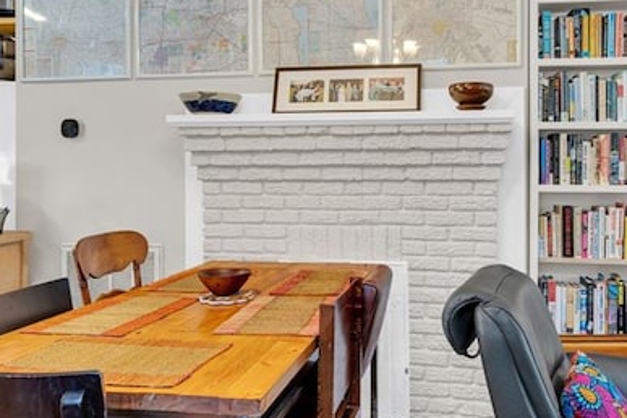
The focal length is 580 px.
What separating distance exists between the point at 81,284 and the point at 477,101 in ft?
5.73

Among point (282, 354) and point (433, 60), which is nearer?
point (282, 354)

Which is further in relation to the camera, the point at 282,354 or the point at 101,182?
the point at 101,182

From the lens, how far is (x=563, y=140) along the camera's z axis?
262 cm

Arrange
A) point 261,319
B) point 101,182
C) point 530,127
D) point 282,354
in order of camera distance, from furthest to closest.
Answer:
point 101,182 > point 530,127 > point 261,319 > point 282,354

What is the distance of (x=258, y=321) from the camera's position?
1.73 meters

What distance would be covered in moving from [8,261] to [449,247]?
2.23 m

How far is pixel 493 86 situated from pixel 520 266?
33.4 inches

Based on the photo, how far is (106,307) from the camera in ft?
6.39

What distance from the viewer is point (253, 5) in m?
2.95

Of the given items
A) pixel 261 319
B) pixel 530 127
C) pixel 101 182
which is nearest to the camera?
pixel 261 319

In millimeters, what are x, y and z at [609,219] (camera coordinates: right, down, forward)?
(1381, 51, 2597)

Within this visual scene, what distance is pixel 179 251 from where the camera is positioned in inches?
123

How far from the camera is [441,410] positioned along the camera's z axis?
8.99ft

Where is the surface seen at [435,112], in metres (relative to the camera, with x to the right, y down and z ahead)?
(0.55, -0.44, 2.59)

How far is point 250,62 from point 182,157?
0.60 m

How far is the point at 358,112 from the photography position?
2.73 meters

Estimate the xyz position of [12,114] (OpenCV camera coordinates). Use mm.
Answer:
(-1625, -523, 3346)

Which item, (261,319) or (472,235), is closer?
(261,319)

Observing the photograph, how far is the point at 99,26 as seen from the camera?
316 centimetres

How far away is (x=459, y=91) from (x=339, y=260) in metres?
0.98

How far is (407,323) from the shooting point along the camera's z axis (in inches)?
108

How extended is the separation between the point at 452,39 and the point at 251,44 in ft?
3.31
